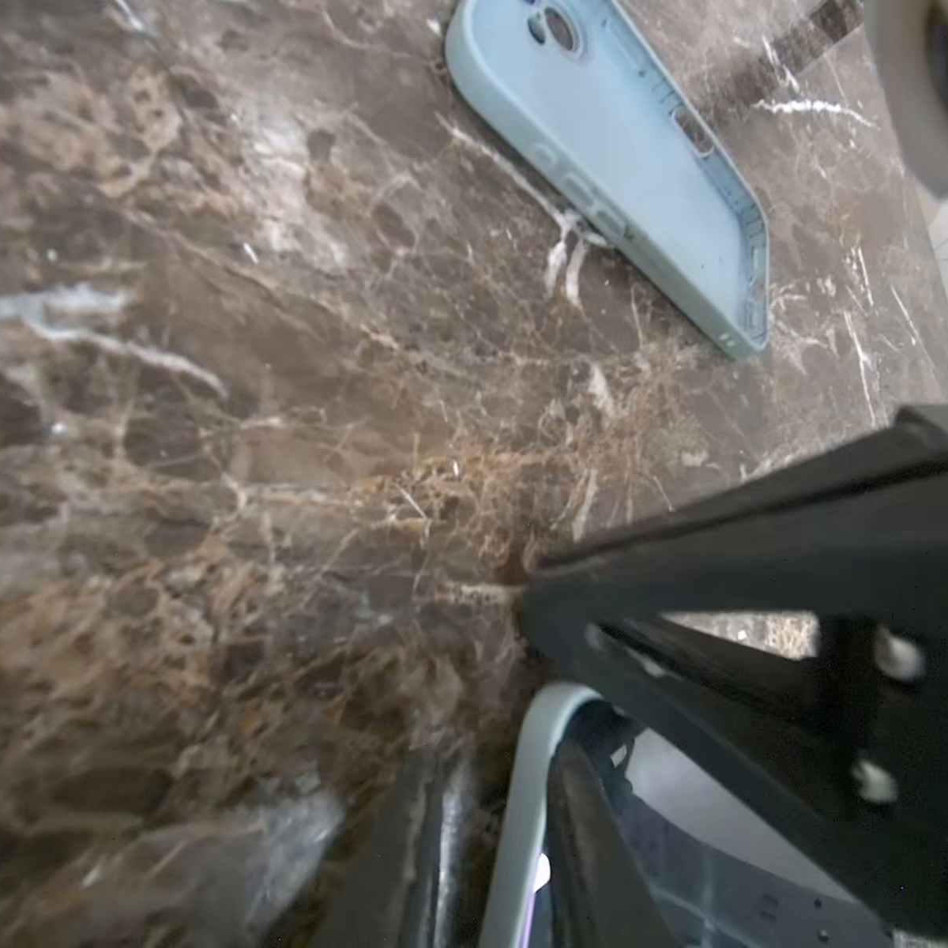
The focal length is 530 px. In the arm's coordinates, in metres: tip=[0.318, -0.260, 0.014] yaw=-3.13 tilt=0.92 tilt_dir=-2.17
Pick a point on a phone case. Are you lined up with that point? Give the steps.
Phone case: pixel (528, 789)
Spot straight below the gripper: (449, 766)
Error right in the picture: about 0.012 m
Error up in the picture: about -0.003 m
Picture right, in the arm's axes = (cos(yaw), sin(yaw)) = (cos(-3.13), sin(-3.13)) = (-1.000, -0.012)
Picture up, in the arm's axes = (-sin(yaw), cos(yaw)) = (0.012, -1.000)
Move = error right * picture right + error up * picture up = 0.012 * (-1.000, -0.012) + (-0.003) * (0.012, -1.000) = (-0.012, 0.003) m
New position = tip + move = (0.318, -0.260) + (-0.012, 0.003) = (0.306, -0.257) m
Distance to move = sqrt((-0.012)^2 + 0.003^2) = 0.012 m
Lined up (within 0.02 m)? 0.012 < 0.02, so yes
